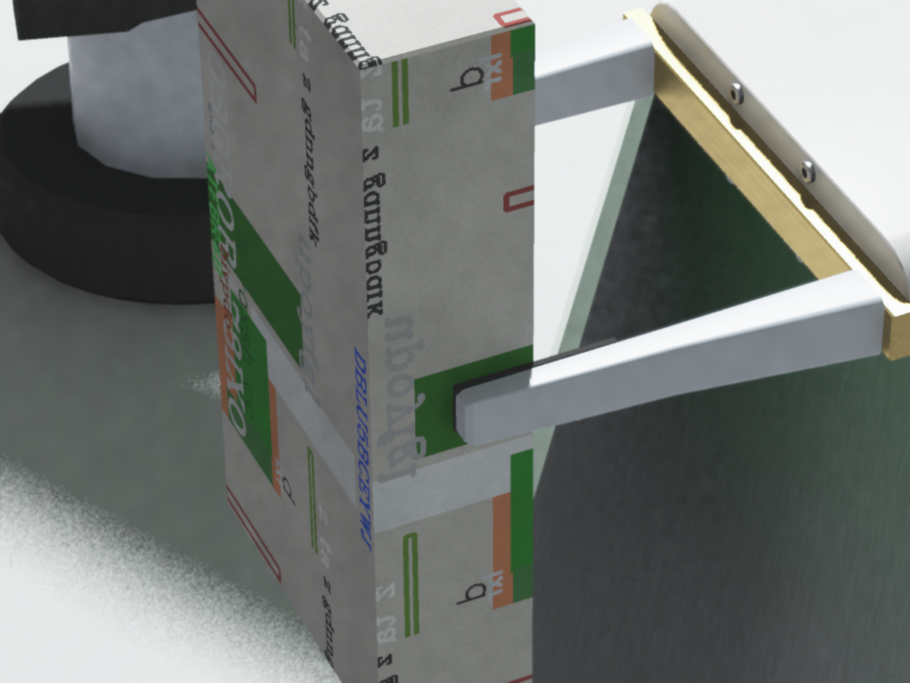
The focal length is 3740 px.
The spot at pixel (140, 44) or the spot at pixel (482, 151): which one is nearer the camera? the spot at pixel (482, 151)
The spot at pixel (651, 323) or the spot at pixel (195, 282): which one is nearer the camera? the spot at pixel (195, 282)
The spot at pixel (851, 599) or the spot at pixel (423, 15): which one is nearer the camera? the spot at pixel (423, 15)
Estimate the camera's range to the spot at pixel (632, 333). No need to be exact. 2.6 meters
